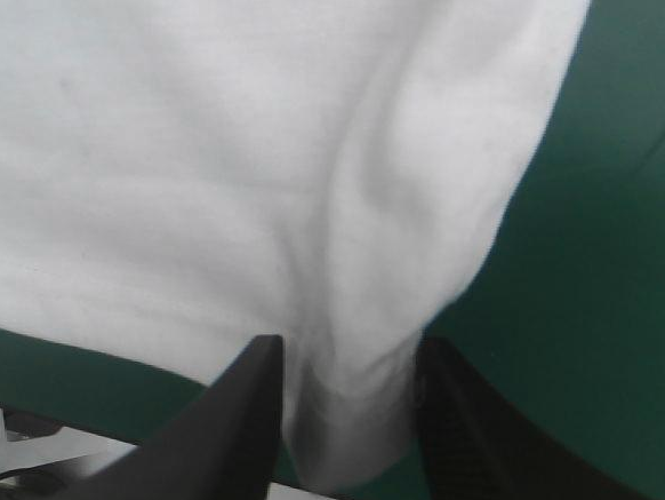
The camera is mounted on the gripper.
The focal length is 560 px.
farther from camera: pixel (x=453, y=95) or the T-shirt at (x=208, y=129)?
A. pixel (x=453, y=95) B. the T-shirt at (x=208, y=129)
B.
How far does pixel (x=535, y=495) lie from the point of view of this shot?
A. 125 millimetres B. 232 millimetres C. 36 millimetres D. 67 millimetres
D.
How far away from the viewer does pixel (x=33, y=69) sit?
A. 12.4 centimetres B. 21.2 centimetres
A.
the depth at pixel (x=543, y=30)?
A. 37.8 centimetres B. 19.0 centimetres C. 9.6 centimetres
C.
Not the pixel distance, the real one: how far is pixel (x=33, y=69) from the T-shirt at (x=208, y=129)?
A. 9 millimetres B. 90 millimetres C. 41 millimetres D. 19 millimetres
C.
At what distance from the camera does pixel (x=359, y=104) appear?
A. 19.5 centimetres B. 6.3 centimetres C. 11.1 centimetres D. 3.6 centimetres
C.
